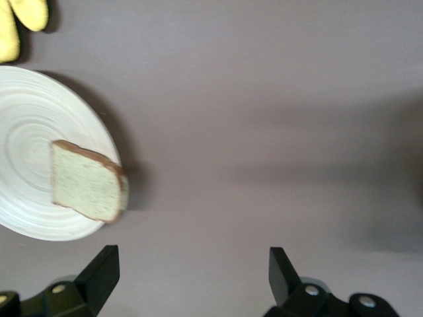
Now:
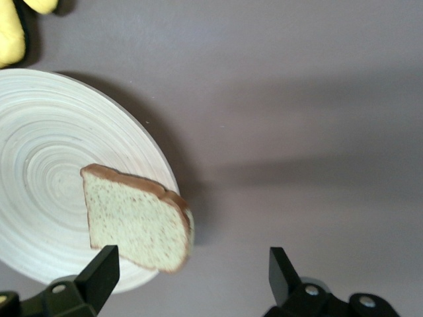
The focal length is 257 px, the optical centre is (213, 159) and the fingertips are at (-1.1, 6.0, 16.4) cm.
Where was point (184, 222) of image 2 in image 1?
[119, 184]
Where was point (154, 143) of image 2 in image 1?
[105, 128]
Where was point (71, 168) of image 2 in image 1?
[43, 141]
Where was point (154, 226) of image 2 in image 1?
[99, 186]
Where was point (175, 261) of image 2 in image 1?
[111, 213]
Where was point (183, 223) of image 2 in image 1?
[119, 184]
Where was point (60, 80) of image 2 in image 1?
[40, 77]
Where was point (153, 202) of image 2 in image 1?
[99, 168]
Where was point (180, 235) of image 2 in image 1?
[116, 193]
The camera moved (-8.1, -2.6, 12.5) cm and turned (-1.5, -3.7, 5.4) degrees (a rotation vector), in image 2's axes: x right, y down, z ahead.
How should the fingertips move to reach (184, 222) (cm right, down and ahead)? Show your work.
In image 1: (119, 184)
Lens distortion: small
Corrected for the turn = (119, 184) rotated by (1.5, 3.7, -5.4) degrees = (140, 185)
Disparity in x = 140 - 184 = -44 px
Pixels from centre = 140 - 213 = -73 px
Depth = (focal length * move right - pixels from centre * move ahead) / disparity = (257 * (-8.1) - (-73) * 12.5) / (-44) = (-2081.7 - (-912.5)) / (-44) = -1169.2 / (-44) = 26.6 cm
Right of the camera = (x - centre x) * depth / focal length = (184 - 213) * 26.6 / 257 = -3.0 cm
Down from the camera = (y - centre y) * depth / focal length = (222 - 159) * 26.6 / 257 = 6.5 cm
From the fingertips = (right, down, depth) - fingertips = (-3.0, 6.5, 26.6) - (-1.1, 6.0, 16.4) = (-1.9, 0.5, 10.2) cm
If I closed now, would that point be between the fingertips? no
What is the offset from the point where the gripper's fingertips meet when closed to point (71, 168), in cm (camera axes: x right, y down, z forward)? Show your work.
In image 1: (43, 141)
Lens distortion: small
Corrected for the turn = (43, 141) rotated by (1.5, 3.7, -5.4) degrees = (64, 150)
Disparity in y = 150 - 168 = -18 px
Pixels from centre = 150 - 159 = -9 px
Depth = (focal length * move down - pixels from centre * move ahead) / disparity = (257 * (-2.6) - (-9) * 12.5) / (-18) = (-668.2 - (-112.5)) / (-18) = -555.7 / (-18) = 30.9 cm
Right of the camera ≈ -17.3 cm
Down from the camera ≈ 1.0 cm
From the fingertips = (right, down, depth) - fingertips = (-17.3, 1.0, 30.9) - (-1.1, 6.0, 16.4) = (-16.2, -5.0, 14.5) cm
If I closed now, would that point be between the fingertips? no
